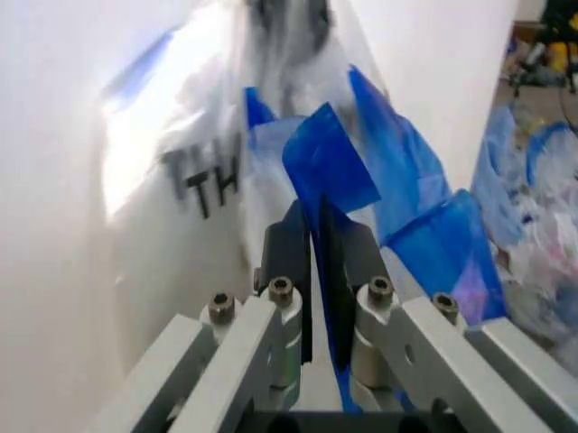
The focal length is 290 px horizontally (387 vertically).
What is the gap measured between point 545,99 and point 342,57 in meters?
3.303

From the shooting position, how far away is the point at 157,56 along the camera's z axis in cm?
21.4

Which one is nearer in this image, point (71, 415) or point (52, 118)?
point (52, 118)

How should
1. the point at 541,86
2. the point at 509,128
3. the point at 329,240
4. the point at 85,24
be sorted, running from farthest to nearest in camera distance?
the point at 541,86
the point at 509,128
the point at 85,24
the point at 329,240

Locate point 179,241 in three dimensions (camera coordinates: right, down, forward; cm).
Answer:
(-8.6, 1.3, 22.9)

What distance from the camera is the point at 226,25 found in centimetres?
22.1

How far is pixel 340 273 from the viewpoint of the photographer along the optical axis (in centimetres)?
9.8

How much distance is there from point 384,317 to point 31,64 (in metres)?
0.243

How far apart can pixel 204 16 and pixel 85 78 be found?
0.091 metres

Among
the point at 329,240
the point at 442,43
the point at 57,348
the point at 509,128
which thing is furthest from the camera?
the point at 509,128

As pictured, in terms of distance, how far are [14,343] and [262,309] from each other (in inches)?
10.63

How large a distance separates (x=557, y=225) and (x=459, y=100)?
1.494ft

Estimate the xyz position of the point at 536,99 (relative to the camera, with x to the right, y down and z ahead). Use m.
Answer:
(2.260, -0.817, 2.686)

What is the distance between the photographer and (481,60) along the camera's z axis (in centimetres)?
50.3

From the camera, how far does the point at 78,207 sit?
0.753 feet

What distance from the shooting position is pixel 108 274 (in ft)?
0.846

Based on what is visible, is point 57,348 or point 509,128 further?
point 509,128

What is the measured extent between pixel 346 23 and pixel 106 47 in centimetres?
20.1

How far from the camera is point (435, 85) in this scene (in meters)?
0.446

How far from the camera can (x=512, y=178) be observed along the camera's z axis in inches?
33.37

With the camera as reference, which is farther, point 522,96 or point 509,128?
point 522,96

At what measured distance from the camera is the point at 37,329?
9.46 inches

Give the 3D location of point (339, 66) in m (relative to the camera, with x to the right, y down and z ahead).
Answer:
(0.047, -0.107, 0.275)
